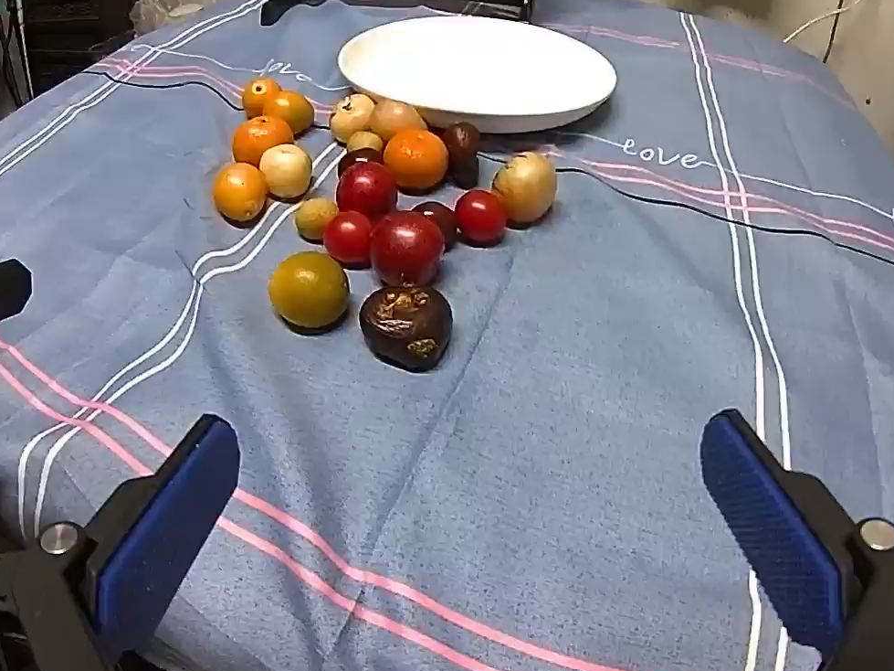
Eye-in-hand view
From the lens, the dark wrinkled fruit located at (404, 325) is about 26.0 centimeters away.
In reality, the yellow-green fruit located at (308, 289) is 4.2 centimeters wide.
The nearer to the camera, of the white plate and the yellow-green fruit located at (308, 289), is the yellow-green fruit.
